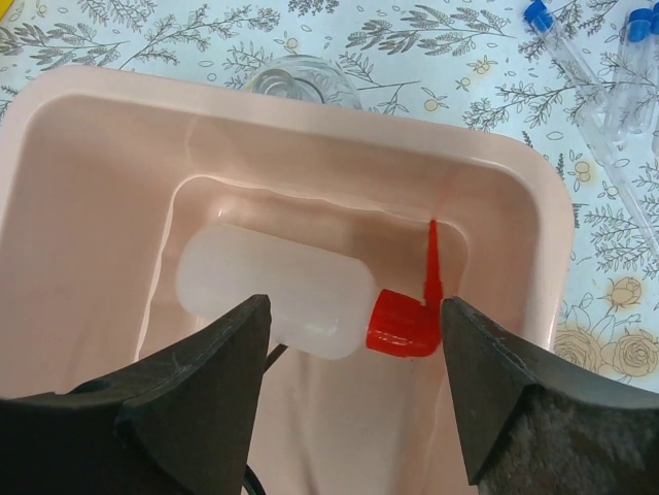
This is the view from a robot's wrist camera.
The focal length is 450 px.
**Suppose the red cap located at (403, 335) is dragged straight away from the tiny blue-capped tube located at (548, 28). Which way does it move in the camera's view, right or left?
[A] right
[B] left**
[B] left

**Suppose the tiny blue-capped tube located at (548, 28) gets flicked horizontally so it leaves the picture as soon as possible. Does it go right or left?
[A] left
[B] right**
[B] right

